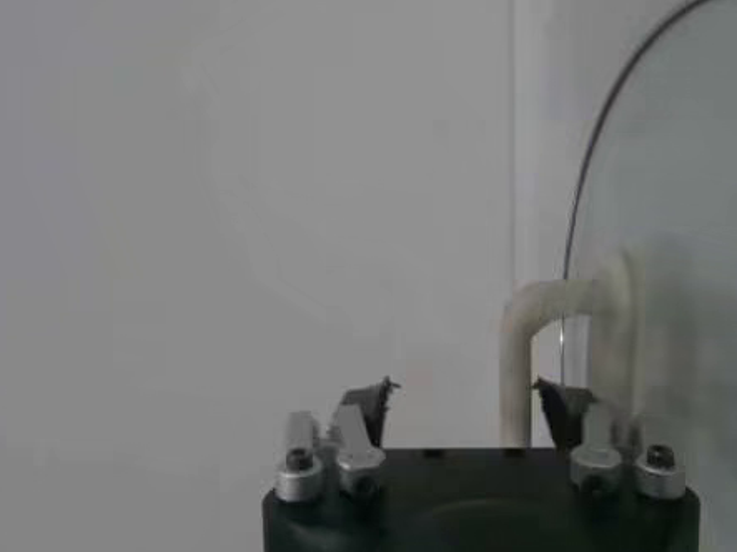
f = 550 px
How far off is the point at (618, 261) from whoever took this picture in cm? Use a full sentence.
In camera coordinates, the point at (618, 261) has a depth of 27.4 centimetres.
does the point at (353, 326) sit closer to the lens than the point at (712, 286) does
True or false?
False.
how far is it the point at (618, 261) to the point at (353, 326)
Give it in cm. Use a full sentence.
In the real scene, the point at (618, 261) and the point at (353, 326) are separated by 29.3 centimetres, point to point.
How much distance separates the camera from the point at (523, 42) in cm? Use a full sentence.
The depth of the point at (523, 42) is 45.3 centimetres.
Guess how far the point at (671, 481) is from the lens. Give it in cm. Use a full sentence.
Relative to the camera, the point at (671, 481) sits at a depth of 14.0 centimetres.
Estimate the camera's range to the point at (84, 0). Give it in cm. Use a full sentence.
The point at (84, 0) sits 49.7 centimetres from the camera.
